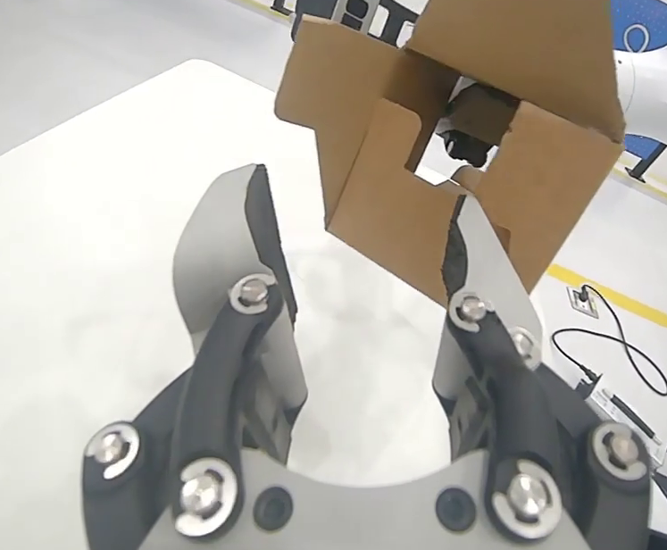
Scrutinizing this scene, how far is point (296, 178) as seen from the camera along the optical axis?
534 mm

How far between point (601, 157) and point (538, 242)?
32mm

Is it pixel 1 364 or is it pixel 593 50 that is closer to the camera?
pixel 593 50

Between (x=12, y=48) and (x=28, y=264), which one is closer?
(x=28, y=264)

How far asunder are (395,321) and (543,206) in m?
0.32

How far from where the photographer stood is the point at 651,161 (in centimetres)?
278.0

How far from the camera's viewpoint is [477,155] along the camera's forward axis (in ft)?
0.75

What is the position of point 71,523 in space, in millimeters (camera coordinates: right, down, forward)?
(-141, 134, 254)

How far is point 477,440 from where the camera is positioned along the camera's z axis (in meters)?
0.08

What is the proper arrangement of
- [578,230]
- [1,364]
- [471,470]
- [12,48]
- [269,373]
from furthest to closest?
1. [578,230]
2. [12,48]
3. [1,364]
4. [269,373]
5. [471,470]

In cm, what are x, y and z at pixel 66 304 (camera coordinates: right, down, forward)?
(-19.5, 2.1, 33.0)

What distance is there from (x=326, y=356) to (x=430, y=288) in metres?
0.23

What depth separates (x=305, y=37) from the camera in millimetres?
129

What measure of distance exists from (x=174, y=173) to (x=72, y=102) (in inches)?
50.42

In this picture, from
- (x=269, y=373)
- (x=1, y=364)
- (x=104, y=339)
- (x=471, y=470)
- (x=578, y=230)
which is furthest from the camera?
(x=578, y=230)

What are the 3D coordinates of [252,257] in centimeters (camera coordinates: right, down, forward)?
(-1.8, -0.4, 9.8)

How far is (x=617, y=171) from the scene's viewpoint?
9.537 ft

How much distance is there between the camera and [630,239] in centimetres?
216.8

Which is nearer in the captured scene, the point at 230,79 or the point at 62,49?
the point at 230,79

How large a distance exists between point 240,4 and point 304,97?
3.13 metres

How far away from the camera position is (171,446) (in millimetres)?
72

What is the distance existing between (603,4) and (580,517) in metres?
0.10

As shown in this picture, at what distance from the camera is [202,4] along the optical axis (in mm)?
2419
